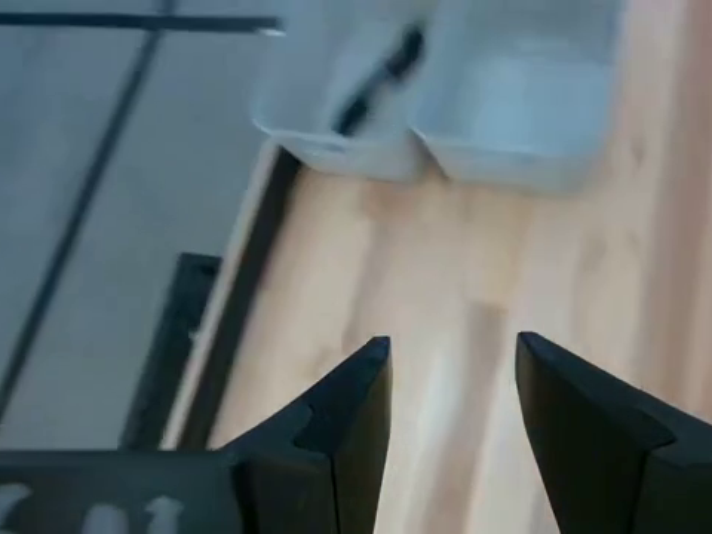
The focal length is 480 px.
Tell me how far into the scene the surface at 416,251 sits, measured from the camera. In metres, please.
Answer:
Around 0.411m
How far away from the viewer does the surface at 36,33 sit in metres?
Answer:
Around 2.306m
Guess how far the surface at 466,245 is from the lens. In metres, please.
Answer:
Around 0.397m
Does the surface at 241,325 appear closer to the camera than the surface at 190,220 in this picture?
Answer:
Yes
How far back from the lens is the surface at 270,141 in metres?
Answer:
Around 0.484m
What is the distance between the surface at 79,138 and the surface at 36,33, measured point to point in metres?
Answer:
Around 0.719m
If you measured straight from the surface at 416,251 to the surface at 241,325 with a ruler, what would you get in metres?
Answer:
Around 0.171m
